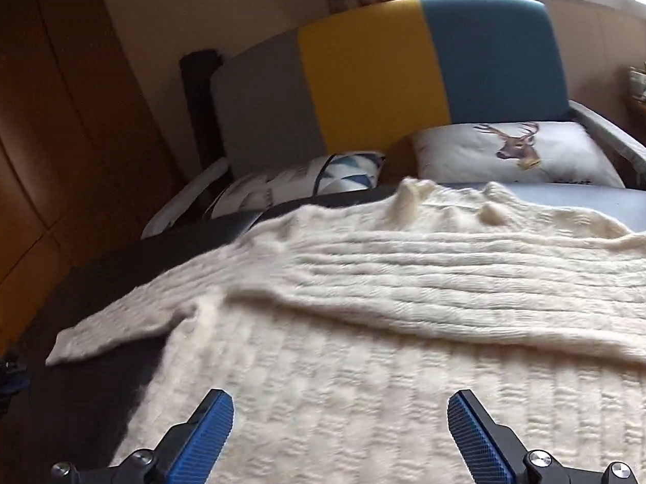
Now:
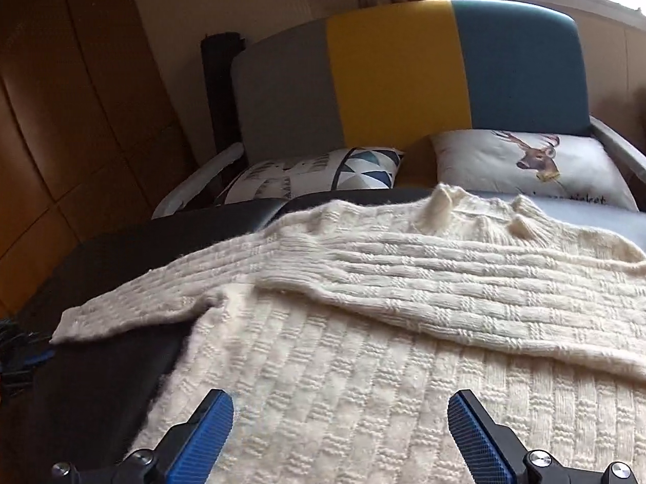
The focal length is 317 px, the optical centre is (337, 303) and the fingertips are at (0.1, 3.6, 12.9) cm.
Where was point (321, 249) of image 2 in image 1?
[288, 254]
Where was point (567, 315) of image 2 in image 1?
[541, 299]
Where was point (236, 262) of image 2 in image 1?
[211, 273]
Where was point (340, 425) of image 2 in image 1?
[300, 425]
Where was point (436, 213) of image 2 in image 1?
[402, 208]
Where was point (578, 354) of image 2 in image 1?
[552, 338]
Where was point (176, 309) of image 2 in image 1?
[156, 323]
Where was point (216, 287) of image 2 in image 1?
[190, 299]
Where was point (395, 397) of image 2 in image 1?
[356, 395]
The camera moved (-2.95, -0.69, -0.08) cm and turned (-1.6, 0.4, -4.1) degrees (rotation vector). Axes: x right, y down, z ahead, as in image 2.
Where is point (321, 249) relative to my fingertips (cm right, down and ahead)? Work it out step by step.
In image 1: (288, 254)
Lens distortion: small
With the camera's turn undone = (288, 254) rotated by (1.6, -0.4, 4.1) degrees = (289, 241)
Shift in x = 289 - 321 = -32 px
Pixels from centre = 289 - 337 = -48 px
Depth = (focal length * move right - pixels from centre * move ahead) / shift = (317 * (-2.95) - (-48) * (-0.08)) / (-32) = (-935.15 - 3.84) / (-32) = -938.99 / (-32) = 29.3 cm
Right of the camera = (x - centre x) * depth / focal length = (321 - 337) * 29.3 / 317 = -1.5 cm
Down from the camera = (y - centre y) * depth / focal length = (249 - 303) * 29.3 / 317 = -5.0 cm
Offset = (right, down, depth) - fingertips = (-1.5, -5.0, 29.3) - (0.1, 3.6, 12.9) = (-1.6, -8.6, 16.4) cm
Between the fingers? no
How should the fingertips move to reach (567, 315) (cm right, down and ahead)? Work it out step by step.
In image 1: (541, 299)
Lens distortion: too large to triangulate
Estimated depth: about 18.4 cm
Right of the camera: about 16.6 cm
Down from the camera: about 0.8 cm
Offset = (right, down, depth) - fingertips = (16.6, 0.8, 18.4) - (0.1, 3.6, 12.9) = (16.5, -2.8, 5.5) cm
Between the fingers? no
